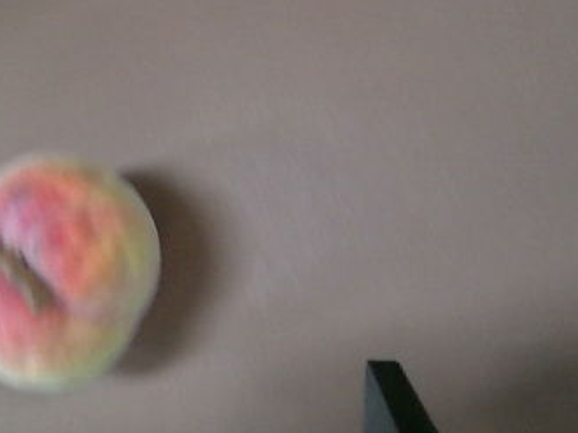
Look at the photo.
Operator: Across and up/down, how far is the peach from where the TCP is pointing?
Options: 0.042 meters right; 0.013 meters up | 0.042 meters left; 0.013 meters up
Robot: 0.042 meters left; 0.013 meters up
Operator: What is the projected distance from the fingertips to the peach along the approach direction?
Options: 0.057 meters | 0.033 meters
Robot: 0.057 meters
